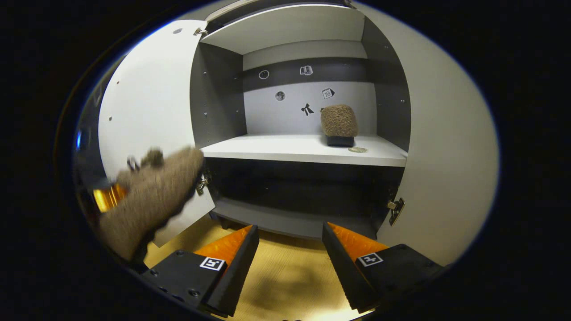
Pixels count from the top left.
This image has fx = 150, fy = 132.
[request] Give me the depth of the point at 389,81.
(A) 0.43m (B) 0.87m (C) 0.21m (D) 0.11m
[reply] C
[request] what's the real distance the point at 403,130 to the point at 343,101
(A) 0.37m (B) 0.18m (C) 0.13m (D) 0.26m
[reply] D
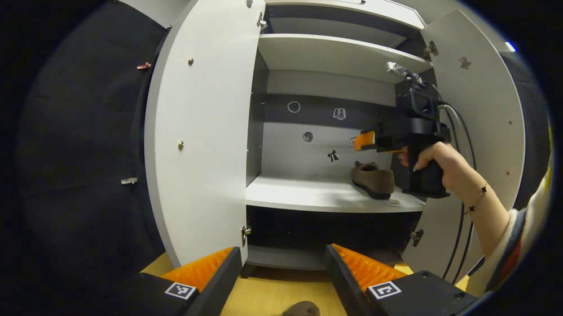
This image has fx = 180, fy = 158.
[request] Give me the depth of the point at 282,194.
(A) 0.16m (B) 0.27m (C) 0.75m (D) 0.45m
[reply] D
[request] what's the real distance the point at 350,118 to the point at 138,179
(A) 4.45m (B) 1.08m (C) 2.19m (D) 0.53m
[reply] B
